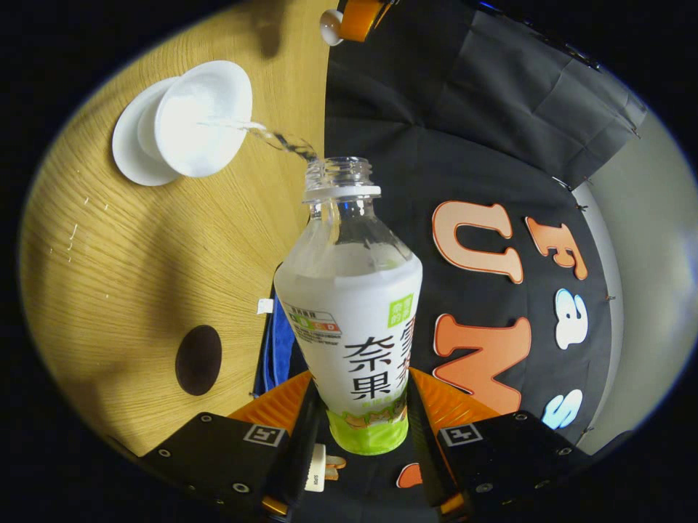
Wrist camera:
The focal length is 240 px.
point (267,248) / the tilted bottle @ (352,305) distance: 13.5 inches
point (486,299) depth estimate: 20.1 inches
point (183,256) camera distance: 6.9 inches
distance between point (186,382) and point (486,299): 24.5 inches
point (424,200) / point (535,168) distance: 28.0 inches
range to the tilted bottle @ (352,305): 2.7 inches
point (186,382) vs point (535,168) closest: Point (186,382)
